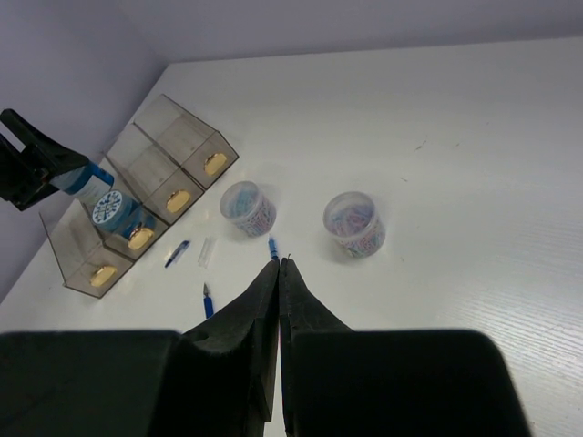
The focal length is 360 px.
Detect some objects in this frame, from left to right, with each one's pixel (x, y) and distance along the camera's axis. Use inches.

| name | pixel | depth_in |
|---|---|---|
| clear compartment organizer | [90, 259] | 20.2 |
| clear compartment organizer | [157, 181] | 25.5 |
| clear compartment organizer | [200, 149] | 21.1 |
| clear plastic tube | [207, 250] | 20.3 |
| clear plastic cup | [243, 205] | 18.6 |
| clear plastic cup | [352, 218] | 15.4 |

